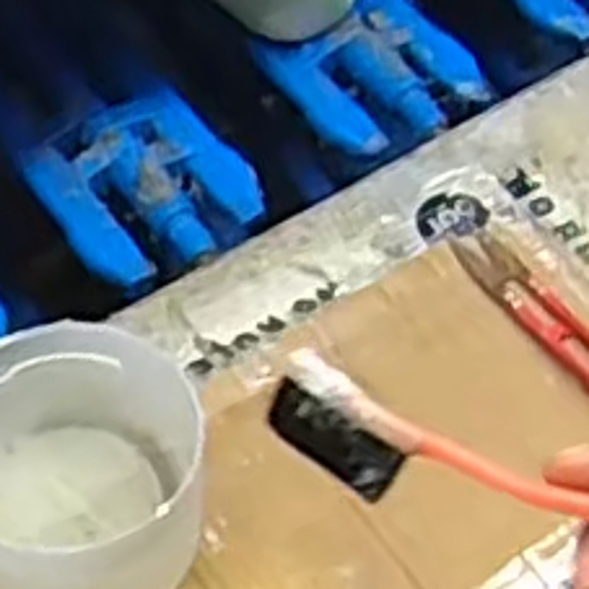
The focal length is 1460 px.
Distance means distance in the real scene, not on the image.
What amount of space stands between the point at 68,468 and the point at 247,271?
137 millimetres

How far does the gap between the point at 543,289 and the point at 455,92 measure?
15.4 centimetres

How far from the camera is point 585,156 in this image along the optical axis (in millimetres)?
684

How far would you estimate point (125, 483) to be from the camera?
547 millimetres

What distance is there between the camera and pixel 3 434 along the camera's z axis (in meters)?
0.545

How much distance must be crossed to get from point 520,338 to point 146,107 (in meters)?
0.231

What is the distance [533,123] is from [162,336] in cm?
20.9

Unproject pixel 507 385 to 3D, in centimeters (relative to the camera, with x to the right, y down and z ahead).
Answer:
(8.8, 3.8, 60.9)

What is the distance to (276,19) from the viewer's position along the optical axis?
72.6 centimetres

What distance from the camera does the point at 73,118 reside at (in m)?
0.718

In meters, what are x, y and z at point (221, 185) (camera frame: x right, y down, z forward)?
(-0.035, -0.052, 0.702)

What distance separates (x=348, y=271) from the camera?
642mm

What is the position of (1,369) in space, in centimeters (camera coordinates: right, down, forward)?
(-10.4, 2.7, 51.6)

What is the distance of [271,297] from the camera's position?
634 millimetres

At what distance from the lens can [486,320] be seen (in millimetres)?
623

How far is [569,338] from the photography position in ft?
2.019
